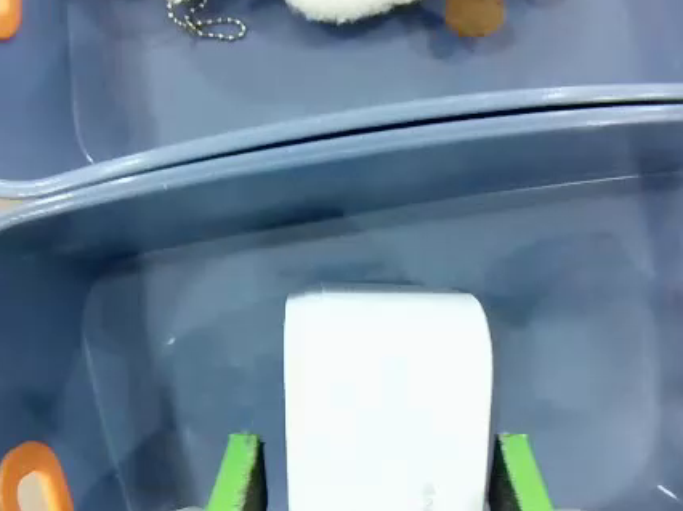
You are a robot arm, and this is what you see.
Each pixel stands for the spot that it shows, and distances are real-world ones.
point (52,0) → point (590,127) length = 18.8cm
point (674,358) z distance from camera = 20.1cm
distance camera to point (244,207) = 15.1cm
distant one of point (308,358), point (674,48) = Point (674,48)
point (661,128) range from camera = 12.3cm
